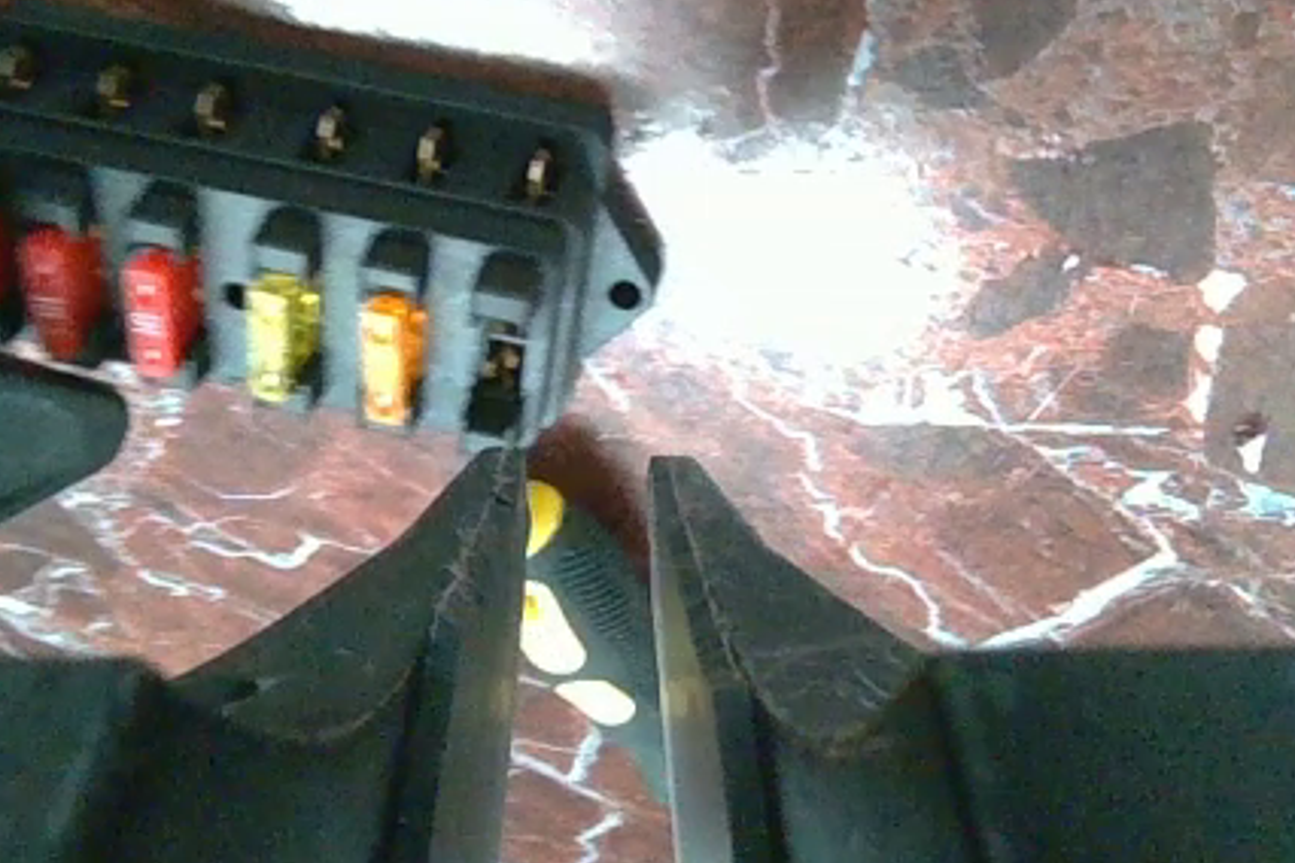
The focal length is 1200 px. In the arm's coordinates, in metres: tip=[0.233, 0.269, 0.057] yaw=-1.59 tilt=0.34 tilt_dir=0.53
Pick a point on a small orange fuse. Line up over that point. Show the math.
Small orange fuse: at (393, 317)
Going straight down, the gripper lands at: (604, 304)
Gap right in the image ≈ -0.024 m
Gap up in the image ≈ 0.011 m
Image right, in the arm's axes = (cos(yaw), sin(yaw)) = (cos(-1.59), sin(-1.59)) = (-0.019, -1.000)
Image up, in the arm's axes = (-sin(yaw), cos(yaw)) = (1.000, -0.019)
Move = gap right × image right + gap up × image up = -0.024 × (-0.019, -1.000) + 0.011 × (1.000, -0.019) = (0.011, 0.024) m
New position = tip + move = (0.233, 0.269) + (0.011, 0.024) = (0.244, 0.293) m
Length of the move = √(0.011² + 0.024²) = 0.026 m
Lined up already (within 0.02 m)? 0.026 ≥ 0.02, so no
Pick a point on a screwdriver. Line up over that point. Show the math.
Screwdriver: at (591, 627)
Going straight down, the gripper lands at: (604, 304)
Gap right in the image ≈ 0.000 m
Gap up in the image ≈ -0.056 m
Image right, in the arm's axes = (cos(yaw), sin(yaw)) = (cos(-1.59), sin(-1.59)) = (-0.019, -1.000)
Image up, in the arm's axes = (-sin(yaw), cos(yaw)) = (1.000, -0.019)
Move = gap right × image right + gap up × image up = 0.000 × (-0.019, -1.000) + (-0.056) × (1.000, -0.019) = (-0.056, 0.001) m
New position = tip + move = (0.233, 0.269) + (-0.056, 0.001) = (0.177, 0.270) m
Length of the move = √((-0.056)² + 0.001²) = 0.056 m
Lined up already (within 0.02 m)? 0.056 ≥ 0.02, so no
